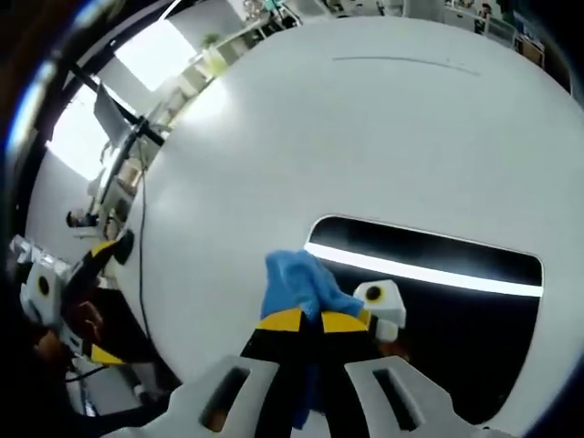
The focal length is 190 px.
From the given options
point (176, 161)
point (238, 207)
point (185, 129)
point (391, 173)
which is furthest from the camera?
point (185, 129)

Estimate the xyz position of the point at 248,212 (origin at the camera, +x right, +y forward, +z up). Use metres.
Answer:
(-0.056, 0.196, 0.012)

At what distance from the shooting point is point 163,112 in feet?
9.832

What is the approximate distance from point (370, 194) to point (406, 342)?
0.121m

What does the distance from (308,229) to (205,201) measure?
154 millimetres

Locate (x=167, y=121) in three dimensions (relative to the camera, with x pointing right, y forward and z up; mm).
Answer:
(-3141, 3201, 2377)

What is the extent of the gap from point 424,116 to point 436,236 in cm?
14.4

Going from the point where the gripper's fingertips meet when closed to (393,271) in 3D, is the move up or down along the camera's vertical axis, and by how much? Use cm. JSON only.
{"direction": "up", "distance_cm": 2.2}

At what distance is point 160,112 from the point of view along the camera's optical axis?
2929 mm

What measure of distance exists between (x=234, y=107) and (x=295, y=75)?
0.444 ft

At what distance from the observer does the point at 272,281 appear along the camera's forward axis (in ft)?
0.400

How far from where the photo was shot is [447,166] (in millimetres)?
135

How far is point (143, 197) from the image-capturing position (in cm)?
35.0

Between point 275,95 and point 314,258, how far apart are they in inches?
11.42

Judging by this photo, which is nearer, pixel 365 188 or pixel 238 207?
pixel 365 188

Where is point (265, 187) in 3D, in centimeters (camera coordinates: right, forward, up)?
(-3.8, 19.9, 3.8)

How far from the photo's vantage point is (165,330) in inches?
7.31

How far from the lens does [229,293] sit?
0.558 feet

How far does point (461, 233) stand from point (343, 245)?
9.9 centimetres

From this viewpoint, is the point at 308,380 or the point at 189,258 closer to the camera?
the point at 308,380

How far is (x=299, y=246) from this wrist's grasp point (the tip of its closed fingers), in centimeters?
5.1

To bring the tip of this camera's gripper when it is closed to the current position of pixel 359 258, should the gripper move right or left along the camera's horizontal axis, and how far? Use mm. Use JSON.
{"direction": "right", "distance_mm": 31}

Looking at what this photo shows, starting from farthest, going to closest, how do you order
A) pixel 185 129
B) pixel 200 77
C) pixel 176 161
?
1. pixel 200 77
2. pixel 185 129
3. pixel 176 161

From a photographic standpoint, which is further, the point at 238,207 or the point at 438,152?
the point at 238,207

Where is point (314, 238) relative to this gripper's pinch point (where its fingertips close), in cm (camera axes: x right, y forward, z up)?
(-0.2, 2.7, 4.3)

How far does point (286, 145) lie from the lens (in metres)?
0.212

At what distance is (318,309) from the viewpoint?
0.105m
